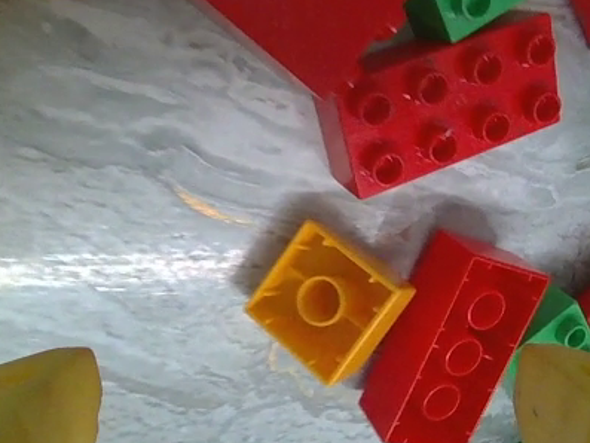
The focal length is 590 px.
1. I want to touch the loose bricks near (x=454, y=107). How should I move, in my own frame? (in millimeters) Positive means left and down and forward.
(-39, -19, +74)
